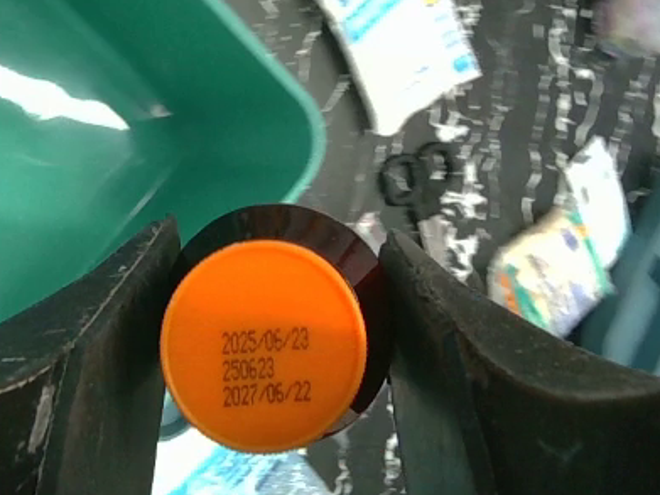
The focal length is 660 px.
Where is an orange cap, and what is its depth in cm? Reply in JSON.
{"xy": [262, 342], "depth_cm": 10.0}
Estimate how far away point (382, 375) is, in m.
0.12
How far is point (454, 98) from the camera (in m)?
0.45
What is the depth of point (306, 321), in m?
0.10
